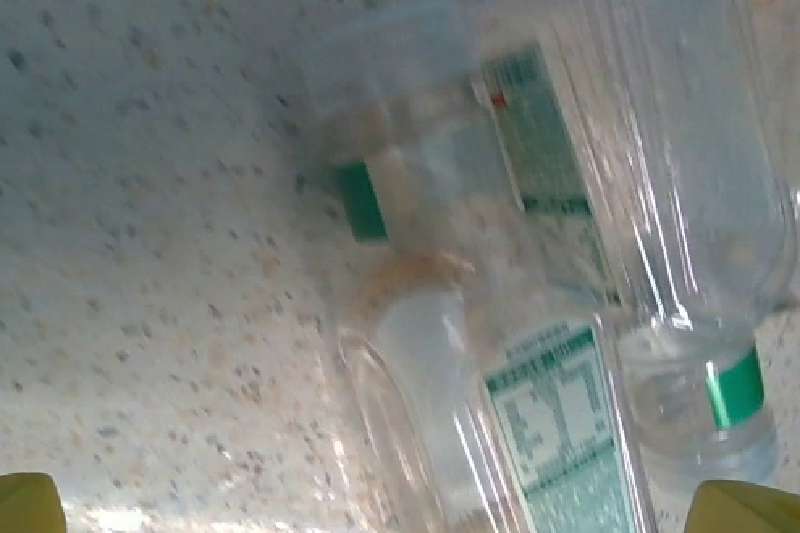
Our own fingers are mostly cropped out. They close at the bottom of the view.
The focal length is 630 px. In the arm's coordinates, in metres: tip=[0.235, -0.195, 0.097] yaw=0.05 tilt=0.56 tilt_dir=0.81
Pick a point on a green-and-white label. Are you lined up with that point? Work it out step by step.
Green-and-white label: pixel (548, 383)
Going straight down, the gripper lands at: (243, 374)
Error right in the picture ≈ 0.054 m
Error up in the picture ≈ 0.007 m
Picture right, in the arm's axes = (cos(yaw), sin(yaw)) = (cos(0.05), sin(0.05)) = (0.999, 0.050)
Picture up, in the arm's axes = (-sin(yaw), cos(yaw)) = (-0.050, 0.999)
Move = error right × picture right + error up × picture up = 0.054 × (0.999, 0.050) + 0.007 × (-0.050, 0.999) = (0.054, 0.010) m
Goal = tip + move = (0.235, -0.195) + (0.054, 0.010) = (0.289, -0.185) m
Distance to move = √(0.054² + 0.010²) = 0.055 m
Lined up (within 0.02 m)? 0.055 ≥ 0.02, so no
